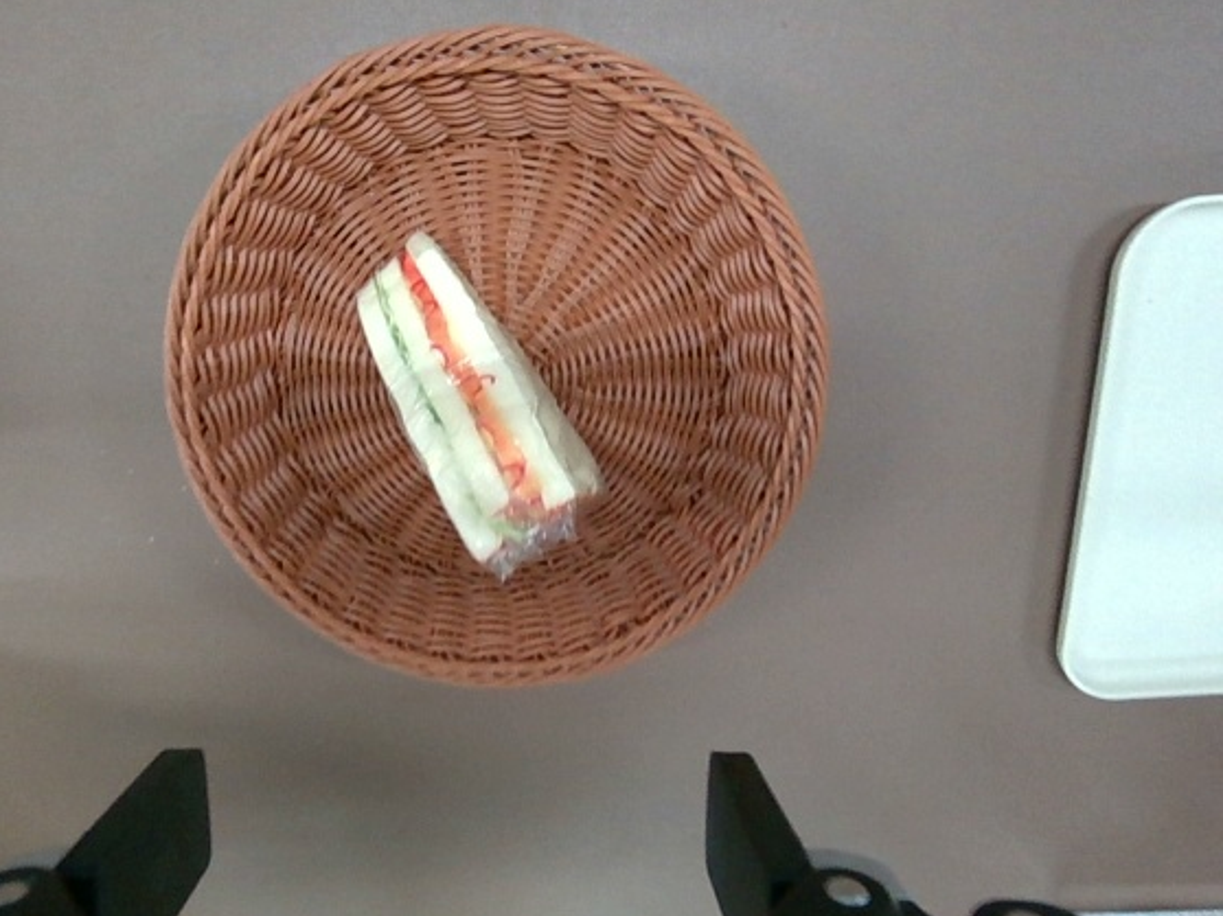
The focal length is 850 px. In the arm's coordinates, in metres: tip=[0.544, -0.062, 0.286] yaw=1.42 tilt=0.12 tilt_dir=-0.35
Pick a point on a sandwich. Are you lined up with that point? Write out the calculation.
Sandwich: at (474, 404)
Spot straight below the gripper: (502, 511)
Gap right in the picture ≈ -0.011 m
Gap up in the picture ≈ 0.036 m
Picture right, in the arm's axes = (cos(yaw), sin(yaw)) = (cos(1.42), sin(1.42)) = (0.150, 0.989)
Picture up, in the arm's axes = (-sin(yaw), cos(yaw)) = (-0.989, 0.150)
Move = gap right · picture right + gap up · picture up = -0.011 · (0.150, 0.989) + 0.036 · (-0.989, 0.150) = (-0.037, -0.005) m
Goal = tip + move = (0.544, -0.062) + (-0.037, -0.005) = (0.507, -0.067) m
Distance to move = √((-0.037)² + (-0.005)²) = 0.037 m
Lined up (within 0.02 m)? 0.037 ≥ 0.02, so no
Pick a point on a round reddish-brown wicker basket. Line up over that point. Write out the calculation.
Round reddish-brown wicker basket: at (698, 218)
Spot straight below the gripper: (502, 511)
Gap right in the picture ≈ 0.084 m
Gap up in the picture ≈ 0.106 m
Picture right, in the arm's axes = (cos(yaw), sin(yaw)) = (cos(1.42), sin(1.42)) = (0.150, 0.989)
Picture up, in the arm's axes = (-sin(yaw), cos(yaw)) = (-0.989, 0.150)
Move = gap right · picture right + gap up · picture up = 0.084 · (0.150, 0.989) + 0.106 · (-0.989, 0.150) = (-0.092, 0.099) m
Goal = tip + move = (0.544, -0.062) + (-0.092, 0.099) = (0.452, 0.037) m
Distance to move = √((-0.092)² + 0.099²) = 0.135 m
Lined up before moving (within 0.02 m)? 0.135 ≥ 0.02, so no
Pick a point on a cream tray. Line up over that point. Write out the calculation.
Cream tray: at (1158, 456)
Spot straight below the gripper: (502, 511)
Gap right in the picture ≈ 0.332 m
Gap up in the picture ≈ -0.012 m (as if seen from straight overhead; perspective puts the point's pixel above the landing spot)
Picture right, in the arm's axes = (cos(yaw), sin(yaw)) = (cos(1.42), sin(1.42)) = (0.150, 0.989)
Picture up, in the arm's axes = (-sin(yaw), cos(yaw)) = (-0.989, 0.150)
Move = gap right · picture right + gap up · picture up = 0.332 · (0.150, 0.989) + (-0.012) · (-0.989, 0.150) = (0.062, 0.327) m
Goal = tip + move = (0.544, -0.062) + (0.062, 0.327) = (0.606, 0.265) m
Distance to move = √(0.062² + 0.327²) = 0.333 m
Lined up before moving (within 0.02 m)? 0.333 ≥ 0.02, so no
